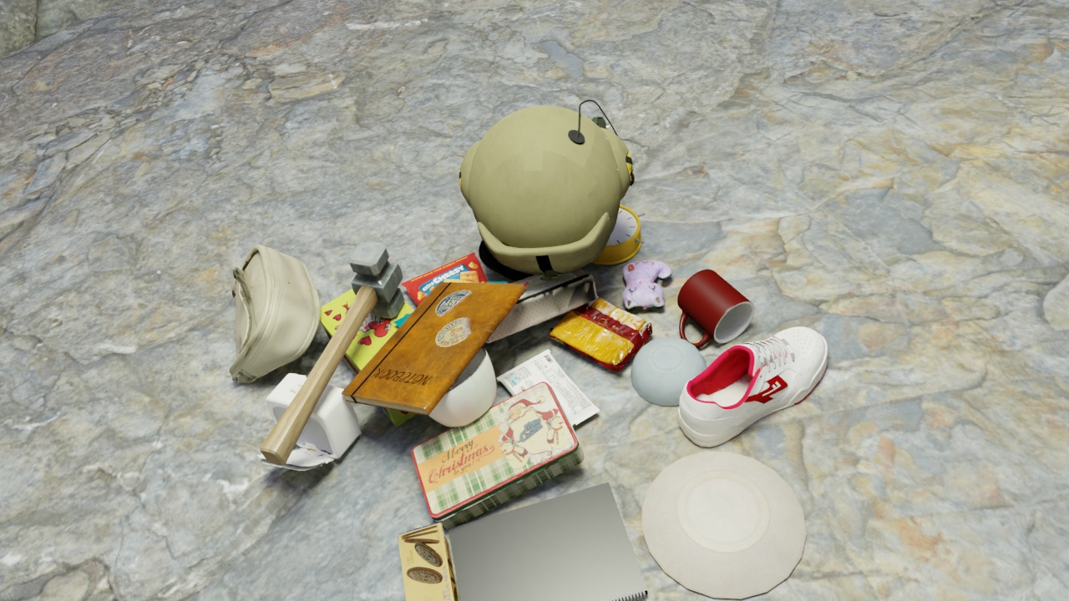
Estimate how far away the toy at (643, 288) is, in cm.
116.7
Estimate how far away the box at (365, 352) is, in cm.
112.7
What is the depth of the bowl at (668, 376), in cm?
104.9
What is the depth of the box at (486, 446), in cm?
97.6
